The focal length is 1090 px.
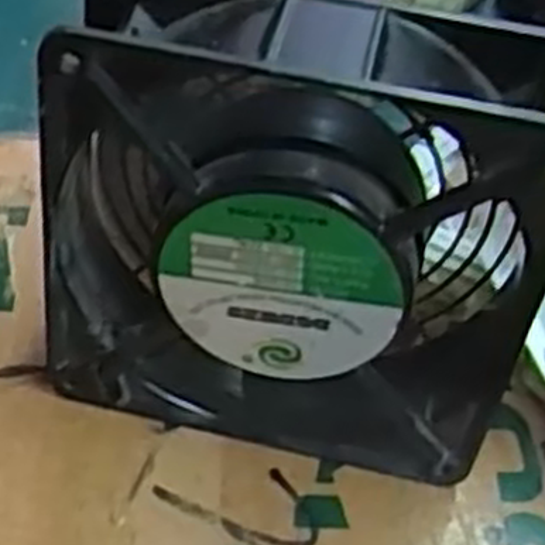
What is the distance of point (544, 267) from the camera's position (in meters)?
0.252

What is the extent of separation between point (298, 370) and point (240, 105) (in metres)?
0.070

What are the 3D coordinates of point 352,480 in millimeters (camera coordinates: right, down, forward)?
(22, 58, 302)

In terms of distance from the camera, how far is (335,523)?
29.2cm

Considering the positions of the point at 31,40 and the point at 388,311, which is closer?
the point at 388,311

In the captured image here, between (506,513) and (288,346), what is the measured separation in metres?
0.079

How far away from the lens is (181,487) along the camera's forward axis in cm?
29.2

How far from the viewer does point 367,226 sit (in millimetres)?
250

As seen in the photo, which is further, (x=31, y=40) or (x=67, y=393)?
(x=31, y=40)

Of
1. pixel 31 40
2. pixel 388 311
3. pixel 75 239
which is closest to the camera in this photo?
pixel 388 311

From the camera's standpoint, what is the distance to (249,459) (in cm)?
30.2

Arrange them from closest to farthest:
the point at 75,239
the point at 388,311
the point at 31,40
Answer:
1. the point at 388,311
2. the point at 75,239
3. the point at 31,40

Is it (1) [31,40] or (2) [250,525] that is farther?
(1) [31,40]

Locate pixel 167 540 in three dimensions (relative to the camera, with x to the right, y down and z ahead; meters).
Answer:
(-0.027, 0.070, 0.281)

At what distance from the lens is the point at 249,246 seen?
258mm

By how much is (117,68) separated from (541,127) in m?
0.089

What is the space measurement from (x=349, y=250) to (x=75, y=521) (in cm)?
10.2

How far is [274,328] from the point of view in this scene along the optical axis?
275 mm

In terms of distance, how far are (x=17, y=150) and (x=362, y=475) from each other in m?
0.173

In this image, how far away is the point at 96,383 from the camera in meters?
0.304

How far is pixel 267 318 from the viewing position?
0.273 meters

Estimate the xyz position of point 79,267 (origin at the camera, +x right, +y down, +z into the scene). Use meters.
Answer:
(-0.052, -0.001, 0.292)
